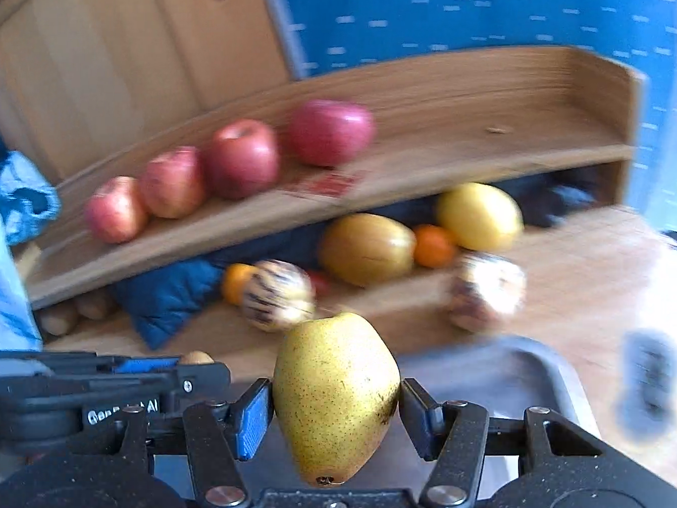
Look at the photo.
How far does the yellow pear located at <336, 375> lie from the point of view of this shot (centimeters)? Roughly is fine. 13 cm
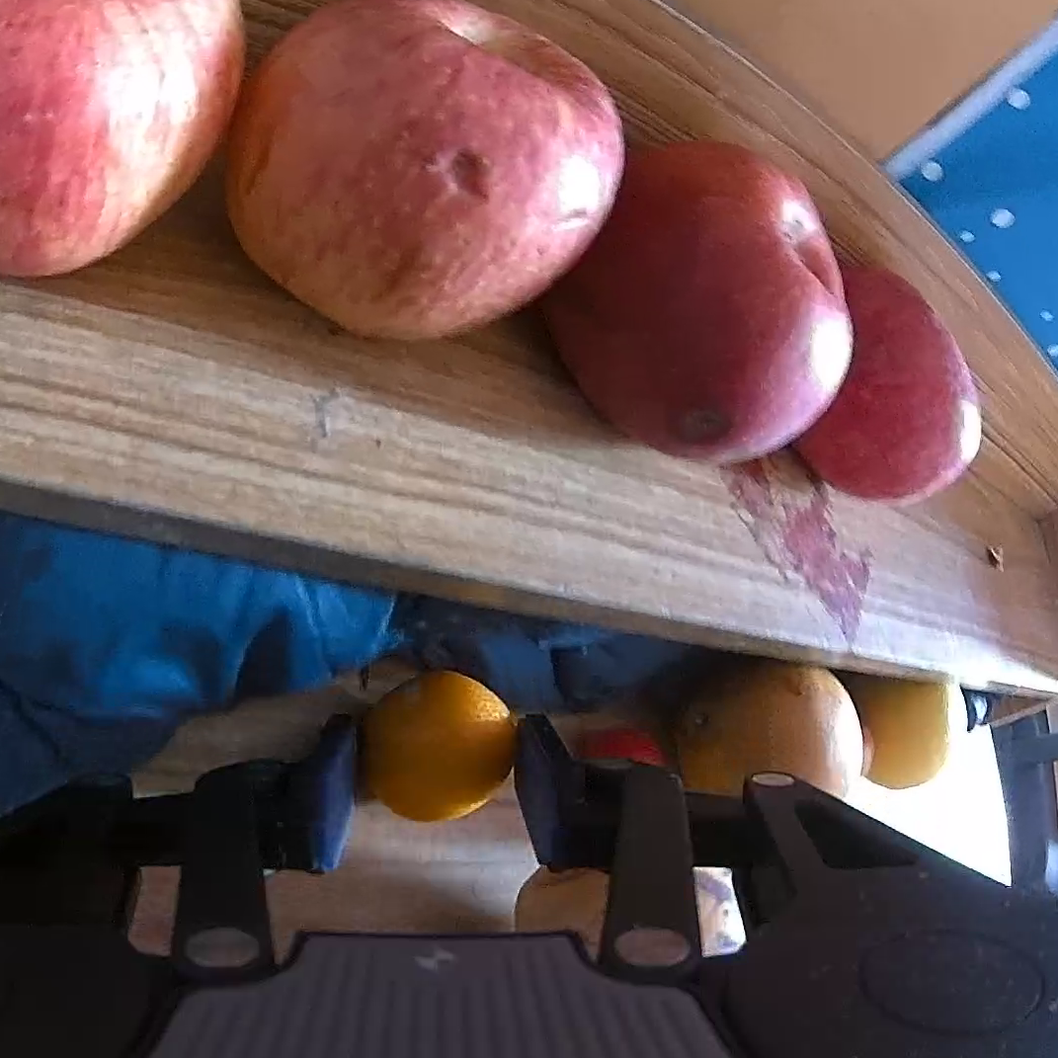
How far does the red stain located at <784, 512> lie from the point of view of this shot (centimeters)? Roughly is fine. 18 cm
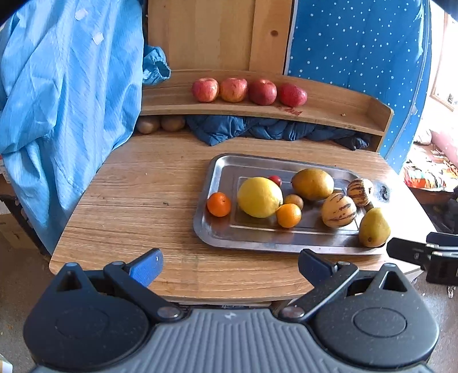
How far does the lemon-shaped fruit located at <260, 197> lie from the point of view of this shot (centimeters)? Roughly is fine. 27 cm
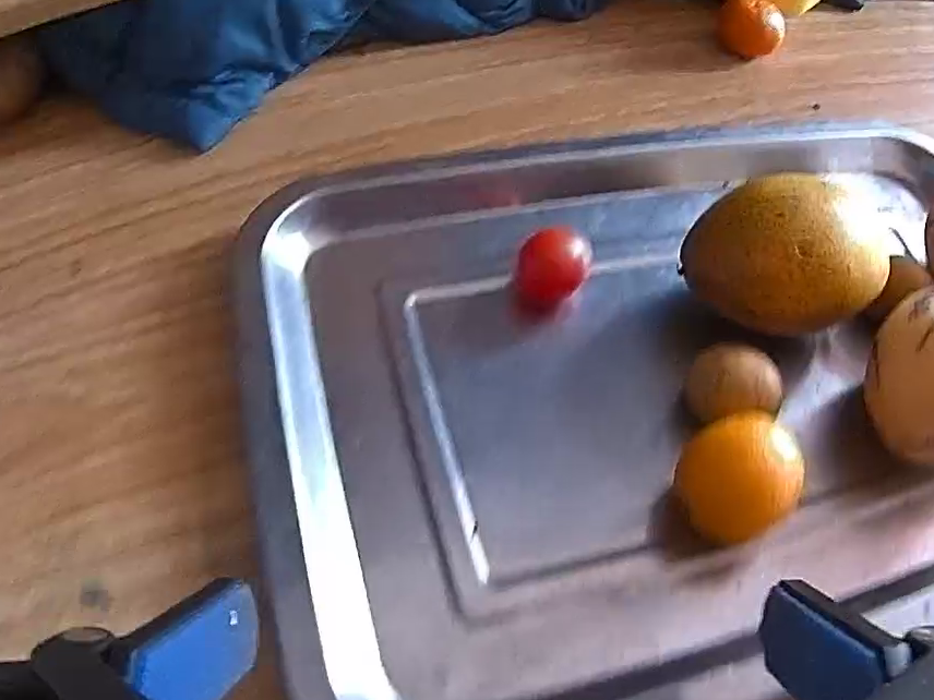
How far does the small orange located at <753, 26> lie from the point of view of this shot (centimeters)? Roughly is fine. 35 cm
